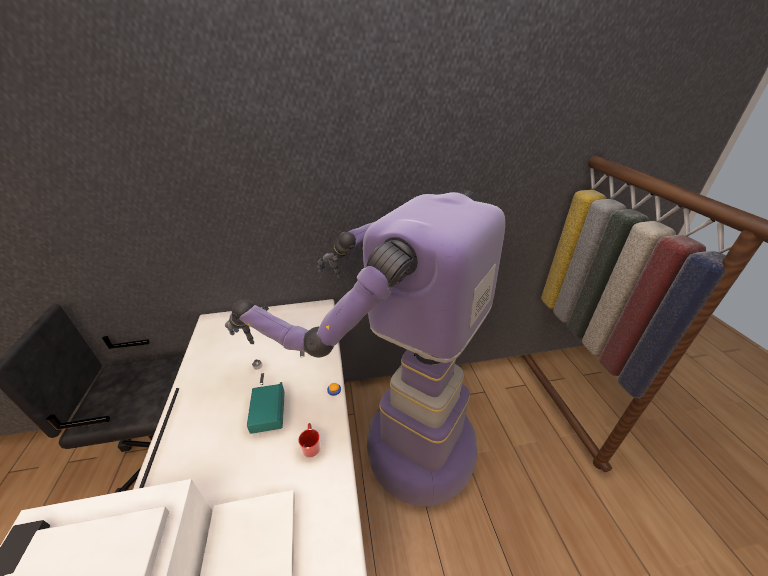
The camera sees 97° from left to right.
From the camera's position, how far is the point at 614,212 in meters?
1.475

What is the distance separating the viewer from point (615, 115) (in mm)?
1509

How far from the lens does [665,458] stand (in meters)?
1.838

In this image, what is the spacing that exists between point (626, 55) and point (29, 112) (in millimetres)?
2176

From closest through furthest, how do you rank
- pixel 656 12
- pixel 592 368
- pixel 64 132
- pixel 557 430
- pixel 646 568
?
1. pixel 64 132
2. pixel 656 12
3. pixel 646 568
4. pixel 557 430
5. pixel 592 368

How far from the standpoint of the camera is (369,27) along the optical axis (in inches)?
46.07

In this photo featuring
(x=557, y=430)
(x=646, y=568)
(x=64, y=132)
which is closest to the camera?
(x=64, y=132)

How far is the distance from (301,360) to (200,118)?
38.66 inches

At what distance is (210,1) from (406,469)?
192.0 centimetres

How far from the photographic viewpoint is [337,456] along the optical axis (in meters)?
1.102

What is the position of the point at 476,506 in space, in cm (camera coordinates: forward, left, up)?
(165.4, -44.5, -105.0)

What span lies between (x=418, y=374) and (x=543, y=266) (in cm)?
103.2

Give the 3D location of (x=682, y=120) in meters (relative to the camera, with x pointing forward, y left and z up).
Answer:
(1.583, -1.373, 0.770)

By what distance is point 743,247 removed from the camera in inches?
41.39

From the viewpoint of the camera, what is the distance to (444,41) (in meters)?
1.234

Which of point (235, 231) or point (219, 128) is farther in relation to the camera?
point (235, 231)

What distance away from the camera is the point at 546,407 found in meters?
2.100

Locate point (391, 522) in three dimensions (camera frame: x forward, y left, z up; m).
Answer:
(1.601, -0.035, -1.091)

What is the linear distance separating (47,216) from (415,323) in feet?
4.772

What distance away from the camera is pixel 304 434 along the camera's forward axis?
1115 millimetres

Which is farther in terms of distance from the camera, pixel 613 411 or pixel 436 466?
pixel 613 411

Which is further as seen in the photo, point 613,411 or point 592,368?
point 592,368

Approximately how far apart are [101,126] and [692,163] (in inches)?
101.53
